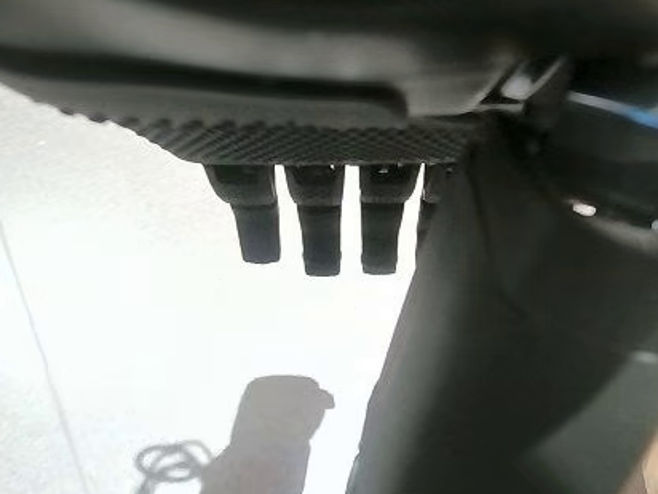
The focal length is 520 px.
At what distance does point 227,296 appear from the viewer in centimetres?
65.9

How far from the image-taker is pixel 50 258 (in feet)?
2.124

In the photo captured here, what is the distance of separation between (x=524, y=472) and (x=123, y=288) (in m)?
0.642

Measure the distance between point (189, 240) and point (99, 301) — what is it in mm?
126

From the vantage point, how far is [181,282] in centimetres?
65.8

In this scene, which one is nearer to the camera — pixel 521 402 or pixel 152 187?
pixel 521 402

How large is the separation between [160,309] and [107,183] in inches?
7.41

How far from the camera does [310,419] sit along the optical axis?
0.607 metres

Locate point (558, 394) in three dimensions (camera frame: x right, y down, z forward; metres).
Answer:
(0.026, 0.017, 0.057)

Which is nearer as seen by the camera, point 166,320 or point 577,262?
point 577,262

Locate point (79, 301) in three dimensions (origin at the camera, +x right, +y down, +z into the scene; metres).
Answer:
(-0.289, 0.064, 0.627)

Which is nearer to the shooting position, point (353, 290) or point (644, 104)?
point (644, 104)

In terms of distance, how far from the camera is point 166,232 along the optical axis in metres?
0.684

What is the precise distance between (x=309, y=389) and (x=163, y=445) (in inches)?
6.65

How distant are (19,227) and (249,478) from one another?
0.407 metres

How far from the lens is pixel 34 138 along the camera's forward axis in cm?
71.7

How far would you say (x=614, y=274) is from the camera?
52mm

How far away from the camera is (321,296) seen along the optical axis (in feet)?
2.219

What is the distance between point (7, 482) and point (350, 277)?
1.404 ft

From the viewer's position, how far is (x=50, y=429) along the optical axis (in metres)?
0.554

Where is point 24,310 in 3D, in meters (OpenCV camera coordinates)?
(-0.340, 0.073, 0.609)
